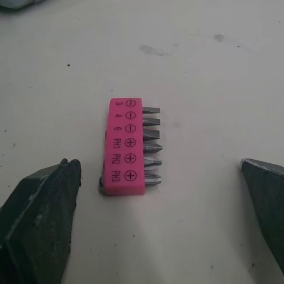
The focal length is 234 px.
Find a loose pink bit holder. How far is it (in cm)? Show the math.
Location: (125, 147)
Edge pixels: (105, 146), (161, 148)
Size in the image = √((161 − 105)² + (148 − 146)²) = 56 px
Real size ≈ 2.4 cm
Distance from the camera = focal length × real size ÷ size in the image = 234 × 2.4 ÷ 56 = 10.0 cm
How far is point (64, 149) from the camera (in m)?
0.104
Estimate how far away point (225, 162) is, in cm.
10.1
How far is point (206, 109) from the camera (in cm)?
11.8
